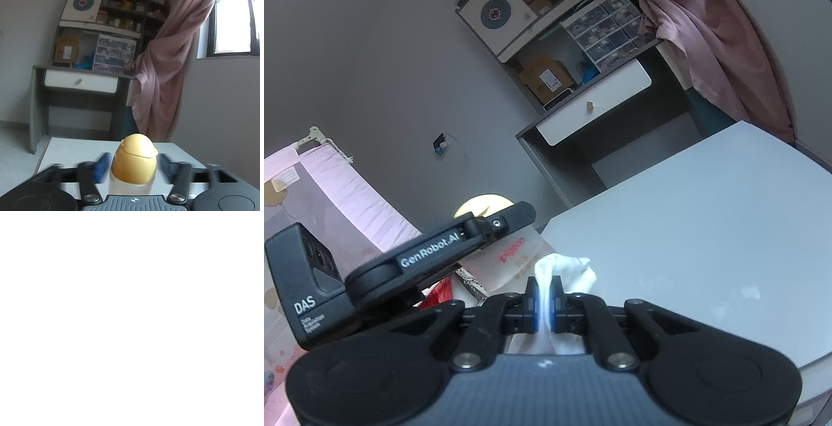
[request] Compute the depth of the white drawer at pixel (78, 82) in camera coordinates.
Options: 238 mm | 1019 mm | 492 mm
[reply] 1019 mm
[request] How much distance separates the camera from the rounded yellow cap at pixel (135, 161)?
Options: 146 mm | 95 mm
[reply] 95 mm
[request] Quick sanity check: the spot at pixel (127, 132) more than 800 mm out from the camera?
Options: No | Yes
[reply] Yes
